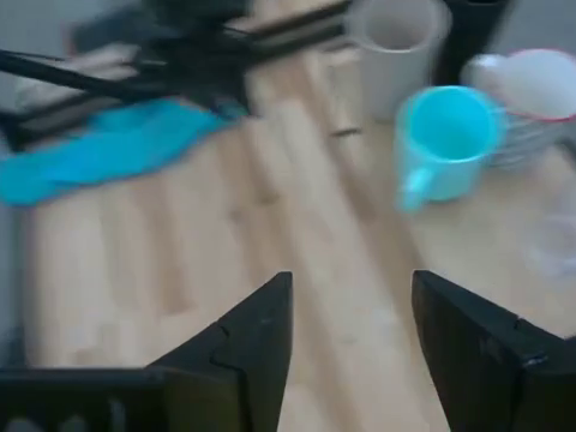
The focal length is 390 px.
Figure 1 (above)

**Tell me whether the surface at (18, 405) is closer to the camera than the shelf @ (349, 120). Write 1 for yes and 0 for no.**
1

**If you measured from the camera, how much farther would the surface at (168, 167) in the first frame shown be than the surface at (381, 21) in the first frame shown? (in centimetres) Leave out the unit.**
28

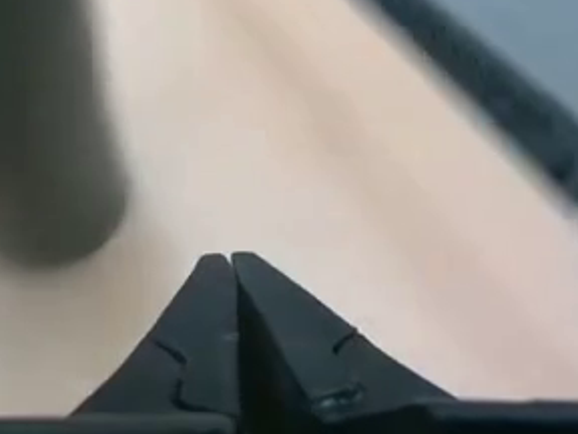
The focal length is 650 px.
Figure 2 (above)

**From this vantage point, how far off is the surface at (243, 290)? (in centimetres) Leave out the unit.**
9

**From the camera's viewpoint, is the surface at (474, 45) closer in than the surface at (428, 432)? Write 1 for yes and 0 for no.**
0

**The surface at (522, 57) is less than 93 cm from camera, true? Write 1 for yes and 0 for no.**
0

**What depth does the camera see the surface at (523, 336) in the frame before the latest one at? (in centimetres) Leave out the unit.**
6

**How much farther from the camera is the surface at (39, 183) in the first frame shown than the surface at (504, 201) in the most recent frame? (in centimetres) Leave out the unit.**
44

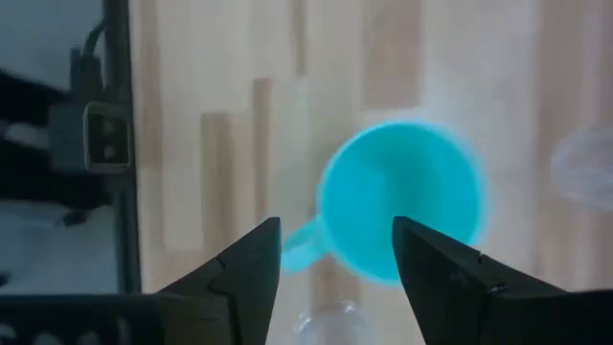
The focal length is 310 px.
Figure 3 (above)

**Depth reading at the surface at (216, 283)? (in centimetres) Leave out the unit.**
6

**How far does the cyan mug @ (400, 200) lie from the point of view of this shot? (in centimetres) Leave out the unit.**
19

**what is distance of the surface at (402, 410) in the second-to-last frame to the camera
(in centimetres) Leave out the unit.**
5

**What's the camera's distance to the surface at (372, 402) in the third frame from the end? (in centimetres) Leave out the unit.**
47

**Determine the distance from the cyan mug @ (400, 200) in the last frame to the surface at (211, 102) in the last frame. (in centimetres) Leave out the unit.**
17

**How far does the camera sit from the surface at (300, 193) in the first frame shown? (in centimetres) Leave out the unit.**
61

